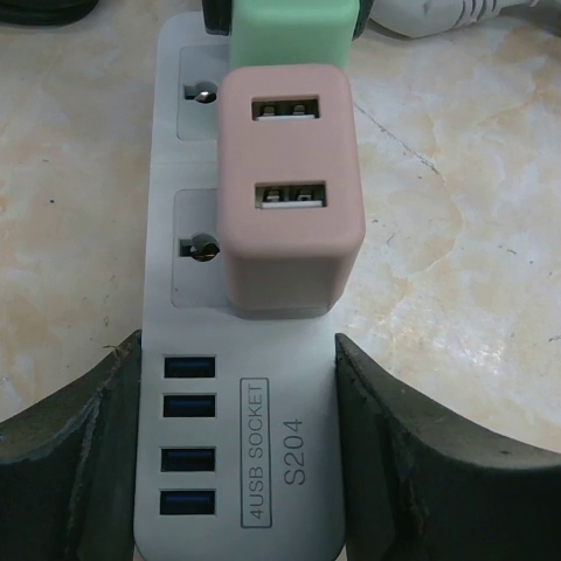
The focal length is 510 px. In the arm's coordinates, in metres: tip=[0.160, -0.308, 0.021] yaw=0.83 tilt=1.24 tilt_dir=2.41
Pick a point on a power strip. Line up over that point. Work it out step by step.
Power strip: at (237, 450)
Where the gripper would land: (240, 346)
Offset right in the picture ≈ 0.001 m
Offset up in the picture ≈ -0.030 m
Picture right, in the arm's axes = (cos(yaw), sin(yaw)) = (cos(0.83), sin(0.83)) = (0.675, 0.738)
Picture up, in the arm's axes = (-sin(yaw), cos(yaw)) = (-0.738, 0.675)
Move = offset right * picture right + offset up * picture up = 0.001 * (0.675, 0.738) + (-0.030) * (-0.738, 0.675) = (0.023, -0.020) m
Goal = tip + move = (0.160, -0.308) + (0.023, -0.020) = (0.183, -0.328) m
Distance to move = sqrt(0.023^2 + (-0.020)^2) = 0.030 m
Lined up before the move (within 0.02 m)? 0.030 >= 0.02, so no
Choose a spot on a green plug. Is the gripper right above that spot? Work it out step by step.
Green plug: at (289, 32)
Where the gripper would land: (240, 346)
Offset right in the picture ≈ 0.011 m
Offset up in the picture ≈ 0.046 m
Picture right, in the arm's axes = (cos(yaw), sin(yaw)) = (cos(0.83), sin(0.83)) = (0.675, 0.738)
Picture up, in the arm's axes = (-sin(yaw), cos(yaw)) = (-0.738, 0.675)
Move = offset right * picture right + offset up * picture up = 0.011 * (0.675, 0.738) + 0.046 * (-0.738, 0.675) = (-0.027, 0.039) m
Goal = tip + move = (0.160, -0.308) + (-0.027, 0.039) = (0.133, -0.269) m
Distance to move = sqrt((-0.027)^2 + 0.039^2) = 0.047 m
Lined up (within 0.02 m)? 0.047 >= 0.02, so no
